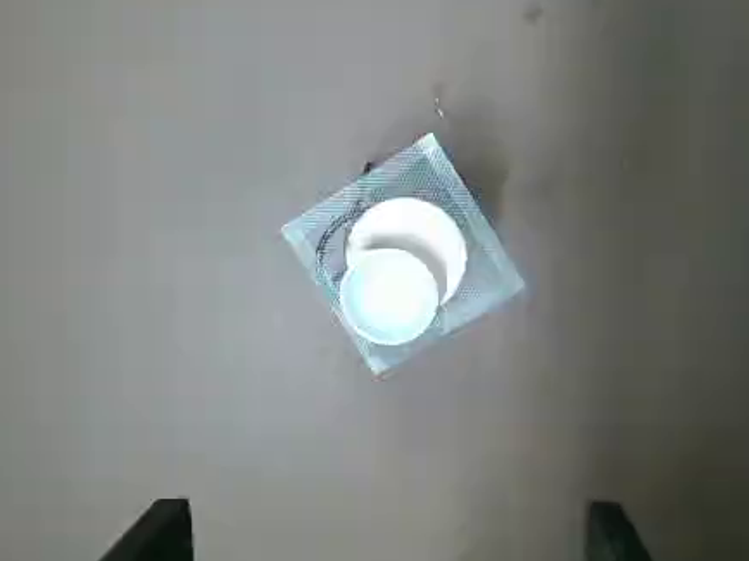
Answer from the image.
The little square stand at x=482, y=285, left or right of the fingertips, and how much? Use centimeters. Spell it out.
Right: four centimetres.

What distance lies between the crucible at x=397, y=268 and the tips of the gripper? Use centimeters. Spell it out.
Thirty centimetres.

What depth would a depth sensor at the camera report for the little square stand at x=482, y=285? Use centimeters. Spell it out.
Forty-seven centimetres.

